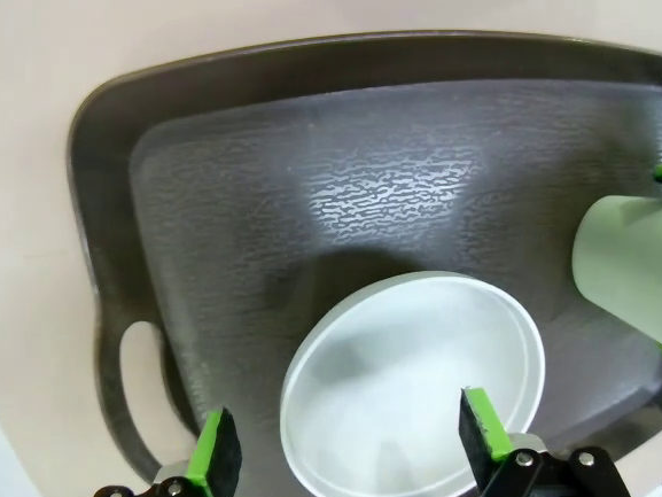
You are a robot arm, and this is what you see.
range to the dark tray at (304, 123): 0.172 meters.
lens-to-spot at pixel (172, 310) distance: 0.175 meters.
the spot at pixel (434, 206) depth (from camera): 0.194 meters.
the spot at pixel (434, 206) to the dark tray at (304, 123) straight line: 0.072 meters.
viewer distance to the spot at pixel (531, 152): 0.208 meters.
